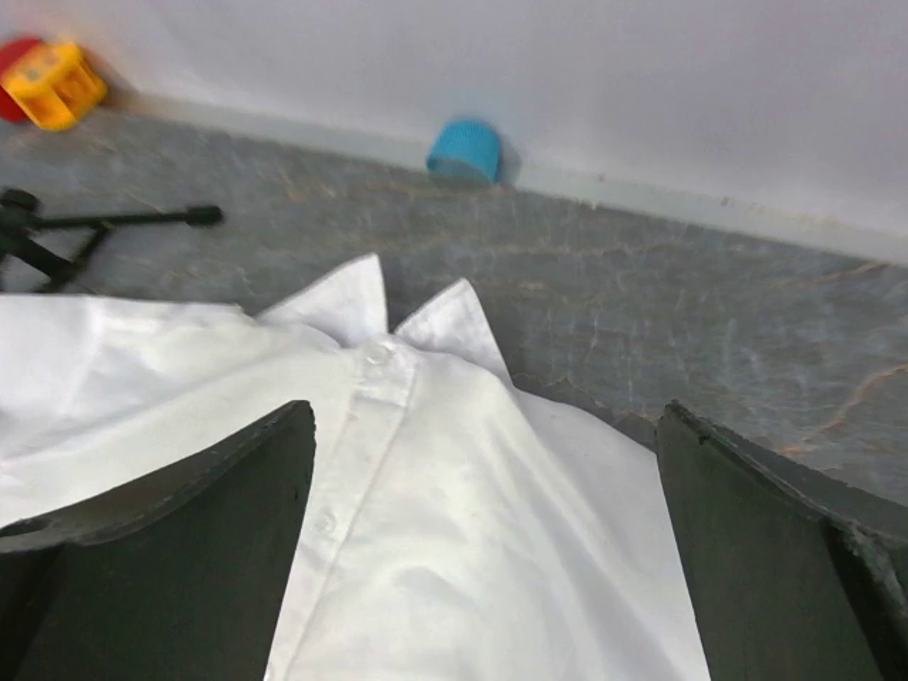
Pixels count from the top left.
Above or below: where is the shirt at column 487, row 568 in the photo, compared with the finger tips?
Below.

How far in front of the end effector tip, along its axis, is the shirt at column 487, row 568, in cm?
Around 1.9 cm.

